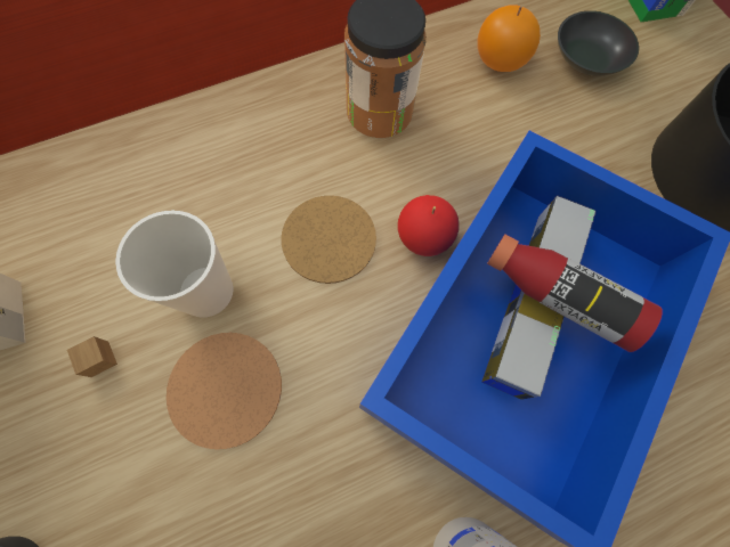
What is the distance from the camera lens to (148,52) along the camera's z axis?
0.650 metres

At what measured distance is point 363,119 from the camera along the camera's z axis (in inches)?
18.76

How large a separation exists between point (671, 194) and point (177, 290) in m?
0.526

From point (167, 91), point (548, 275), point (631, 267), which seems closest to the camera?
point (548, 275)

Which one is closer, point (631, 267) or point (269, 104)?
point (631, 267)

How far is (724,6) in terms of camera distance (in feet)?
4.689

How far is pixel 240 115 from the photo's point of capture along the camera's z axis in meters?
0.512

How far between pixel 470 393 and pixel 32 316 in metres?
0.428

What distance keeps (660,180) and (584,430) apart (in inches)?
11.35

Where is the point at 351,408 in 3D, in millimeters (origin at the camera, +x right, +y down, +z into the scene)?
(-12, 125, 407)

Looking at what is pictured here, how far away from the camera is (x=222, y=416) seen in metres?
0.398

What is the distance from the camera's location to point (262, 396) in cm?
40.5

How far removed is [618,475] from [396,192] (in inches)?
12.77

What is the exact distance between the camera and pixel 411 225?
41.7 cm

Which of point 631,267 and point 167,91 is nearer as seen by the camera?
point 631,267

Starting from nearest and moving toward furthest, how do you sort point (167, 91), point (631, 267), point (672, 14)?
point (631, 267), point (672, 14), point (167, 91)

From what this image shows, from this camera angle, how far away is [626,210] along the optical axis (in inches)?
16.54

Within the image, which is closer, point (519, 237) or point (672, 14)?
point (519, 237)

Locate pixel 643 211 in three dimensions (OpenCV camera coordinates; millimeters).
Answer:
(259, -58, 409)

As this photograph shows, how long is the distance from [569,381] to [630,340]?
0.087 meters

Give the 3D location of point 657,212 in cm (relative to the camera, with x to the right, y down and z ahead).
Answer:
(26.6, -5.6, 40.1)

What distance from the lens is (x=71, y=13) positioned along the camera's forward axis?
55.9 centimetres

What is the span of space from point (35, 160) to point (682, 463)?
719 mm
